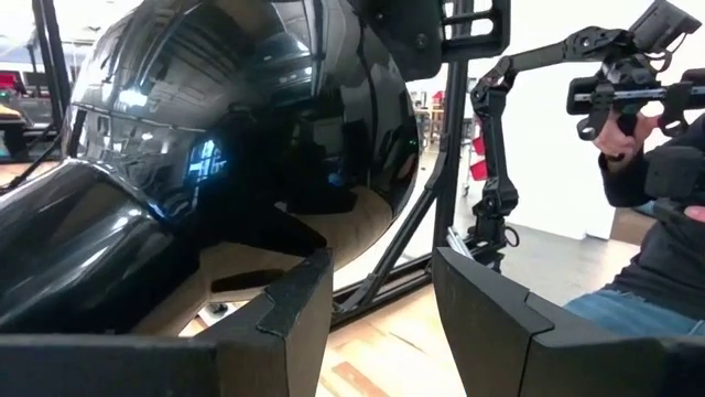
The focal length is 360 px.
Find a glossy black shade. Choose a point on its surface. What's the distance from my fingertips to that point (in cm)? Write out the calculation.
Where the fingertips would meet: at (387, 263), depth ≈ 11.0 cm
Glossy black shade: at (240, 131), depth ≈ 8.7 cm
Forward = object depth - fingertip depth = 8.7 - 11.0 = -2.3 cm
Right of the fingertips ≈ -3.8 cm
Down from the fingertips ≈ -3.6 cm
Distance = √(forward² + right² + down²) = √((-2.3)² + (-3.8)² + (-3.6)²) = 5.7 cm
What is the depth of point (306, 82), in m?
0.091
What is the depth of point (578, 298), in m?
0.797
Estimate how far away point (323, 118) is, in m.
0.092
